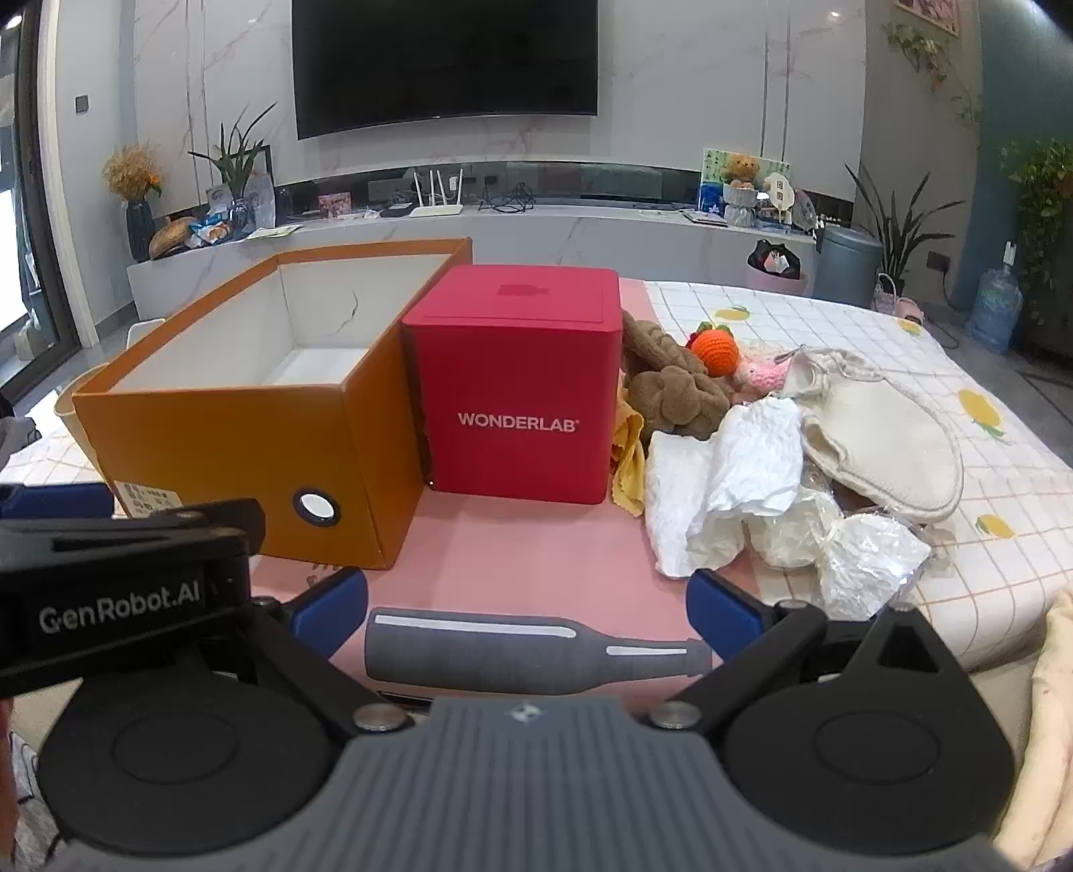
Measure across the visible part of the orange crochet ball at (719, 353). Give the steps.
Actual span ~ 4.2 cm
Opposite edges: (703, 331), (733, 372)
Apparent span = sqrt((733 - 703)**2 + (372 - 331)**2) = 51 px
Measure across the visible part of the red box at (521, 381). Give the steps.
Actual span ~ 10.7 cm
Opposite edges: (420, 376), (617, 387)
Apparent span = sqrt((617 - 420)**2 + (387 - 376)**2) = 197 px
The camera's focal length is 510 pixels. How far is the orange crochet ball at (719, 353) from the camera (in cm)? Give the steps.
Distance = focal length * actual span / apparent span = 510 * 4.2 / 51 = 42.0 cm
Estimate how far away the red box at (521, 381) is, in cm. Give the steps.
Distance = focal length * actual span / apparent span = 510 * 10.7 / 197 = 27.7 cm
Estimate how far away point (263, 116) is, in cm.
157.0
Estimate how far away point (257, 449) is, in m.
0.221
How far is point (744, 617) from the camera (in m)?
0.098
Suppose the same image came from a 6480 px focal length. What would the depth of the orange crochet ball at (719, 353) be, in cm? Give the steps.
Distance = focal length * actual span / apparent span = 6480 * 4.2 / 51 = 533.6 cm
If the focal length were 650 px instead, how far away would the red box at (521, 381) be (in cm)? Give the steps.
Distance = focal length * actual span / apparent span = 650 * 10.7 / 197 = 35.3 cm
